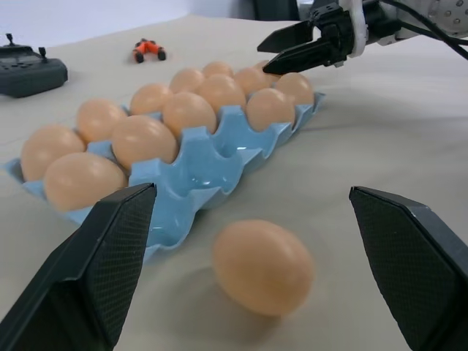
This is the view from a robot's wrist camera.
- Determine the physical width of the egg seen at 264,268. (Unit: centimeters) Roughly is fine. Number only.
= 5
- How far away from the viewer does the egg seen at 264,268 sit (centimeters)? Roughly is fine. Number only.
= 13
